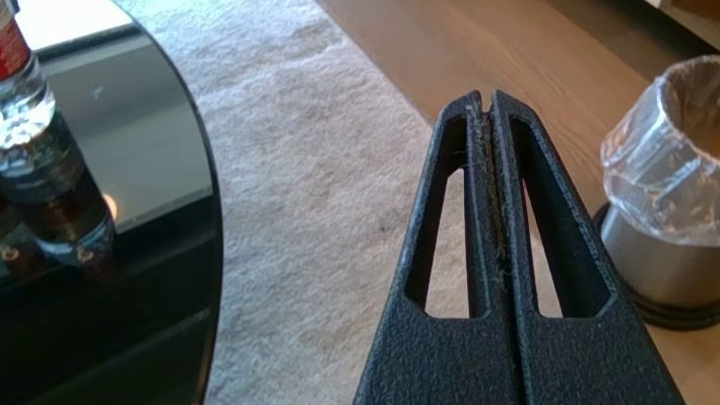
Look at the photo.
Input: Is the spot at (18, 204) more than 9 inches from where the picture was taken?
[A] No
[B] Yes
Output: B
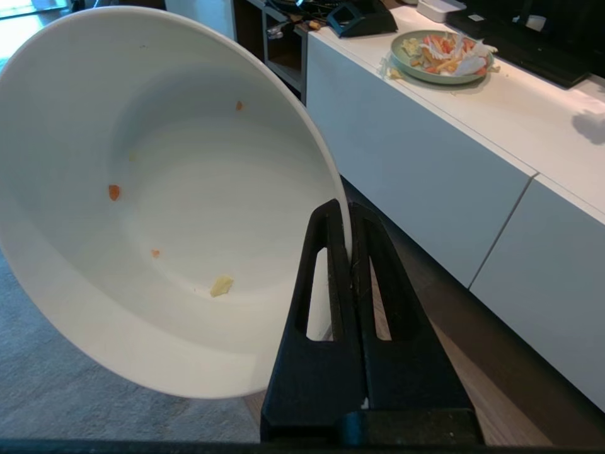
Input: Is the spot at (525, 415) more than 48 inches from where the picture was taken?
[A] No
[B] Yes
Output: A
